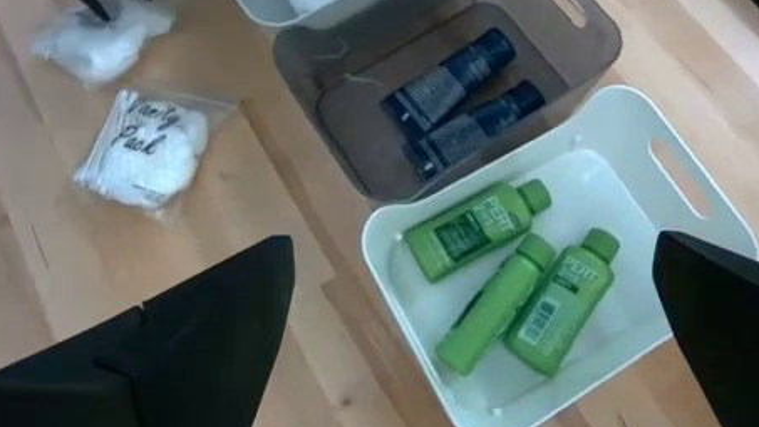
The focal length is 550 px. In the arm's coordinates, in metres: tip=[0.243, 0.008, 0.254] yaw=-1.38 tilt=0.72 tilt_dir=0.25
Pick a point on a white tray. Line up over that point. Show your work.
White tray: pixel (614, 190)
Where the gripper would land: (471, 338)
Error right in the image ≈ 0.105 m
Error up in the image ≈ 0.105 m
Image right, in the arm's axes = (cos(yaw), sin(yaw)) = (cos(-1.38), sin(-1.38)) = (0.190, -0.982)
Image up, in the arm's axes = (-sin(yaw), cos(yaw)) = (0.982, 0.190)
Move = error right × image right + error up × image up = 0.105 × (0.190, -0.982) + 0.105 × (0.982, 0.190) = (0.123, -0.083) m
Goal = tip + move = (0.243, 0.008) + (0.123, -0.083) = (0.366, -0.075) m
Length of the move = √(0.123² + (-0.083)²) = 0.148 m
Lined up to begin with (within 0.02 m)? 0.148 ≥ 0.02, so no
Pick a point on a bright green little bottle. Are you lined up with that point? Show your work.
Bright green little bottle: pixel (491, 310)
Where the gripper would land: (471, 338)
Error right in the image ≈ 0.012 m
Error up in the image ≈ 0.016 m
Image right, in the arm's axes = (cos(yaw), sin(yaw)) = (cos(-1.38), sin(-1.38)) = (0.190, -0.982)
Image up, in the arm's axes = (-sin(yaw), cos(yaw)) = (0.982, 0.190)
Move = error right × image right + error up × image up = 0.012 × (0.190, -0.982) + 0.016 × (0.982, 0.190) = (0.018, -0.009) m
Goal = tip + move = (0.243, 0.008) + (0.018, -0.009) = (0.261, -0.001) m
Length of the move = √(0.018² + (-0.009)²) = 0.02012 m
Lined up (within 0.02 m)? 0.02012 ≥ 0.02, so no
